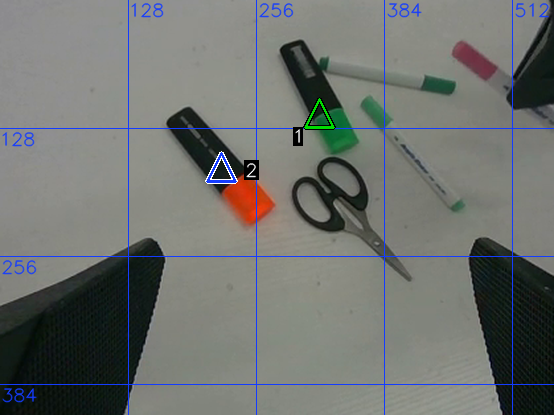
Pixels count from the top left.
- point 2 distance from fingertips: 253 mm
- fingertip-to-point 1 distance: 282 mm
